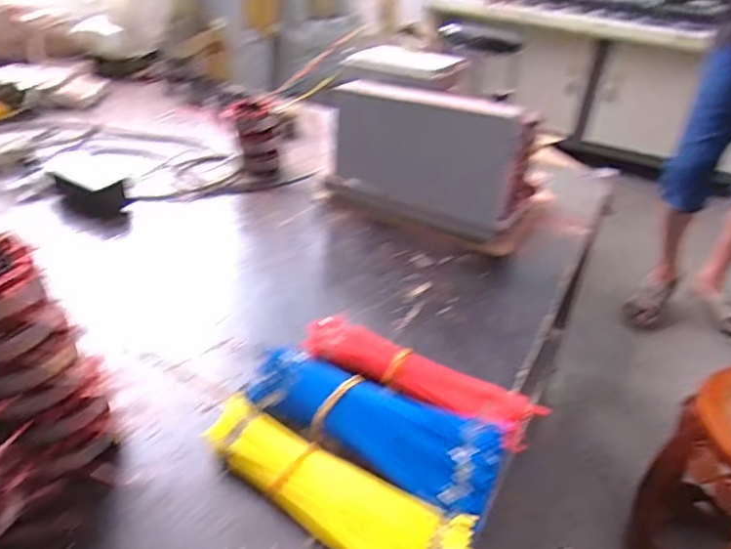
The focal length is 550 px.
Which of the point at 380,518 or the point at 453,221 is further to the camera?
the point at 453,221

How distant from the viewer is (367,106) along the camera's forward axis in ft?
2.739

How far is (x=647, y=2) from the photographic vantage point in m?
2.395

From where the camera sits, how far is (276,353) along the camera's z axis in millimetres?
557

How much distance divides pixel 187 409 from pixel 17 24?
51.09 inches

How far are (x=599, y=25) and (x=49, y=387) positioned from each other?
7.730ft

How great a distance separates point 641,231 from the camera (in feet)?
6.164

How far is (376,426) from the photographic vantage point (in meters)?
0.486

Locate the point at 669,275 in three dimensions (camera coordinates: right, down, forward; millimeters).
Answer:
(965, 5, 1729)

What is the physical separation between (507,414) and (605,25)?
2.156m

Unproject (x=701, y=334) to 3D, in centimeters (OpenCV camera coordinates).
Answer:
(90.8, 16.2, 146.7)

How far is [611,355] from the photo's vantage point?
58.18 inches

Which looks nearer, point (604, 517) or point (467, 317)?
point (467, 317)

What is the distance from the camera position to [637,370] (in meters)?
1.443

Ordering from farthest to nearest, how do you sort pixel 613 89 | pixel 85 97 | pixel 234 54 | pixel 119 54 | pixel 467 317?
pixel 613 89 > pixel 234 54 > pixel 119 54 > pixel 85 97 > pixel 467 317

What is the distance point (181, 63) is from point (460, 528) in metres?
1.321

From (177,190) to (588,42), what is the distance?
2055mm

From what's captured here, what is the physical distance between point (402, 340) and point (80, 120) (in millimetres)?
872

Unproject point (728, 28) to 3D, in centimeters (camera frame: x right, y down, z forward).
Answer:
(83.1, -56.1, 123.9)

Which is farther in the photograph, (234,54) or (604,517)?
(234,54)

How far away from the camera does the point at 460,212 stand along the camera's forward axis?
825mm

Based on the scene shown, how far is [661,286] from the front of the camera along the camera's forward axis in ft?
5.761

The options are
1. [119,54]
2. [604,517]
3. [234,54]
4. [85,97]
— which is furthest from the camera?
[234,54]
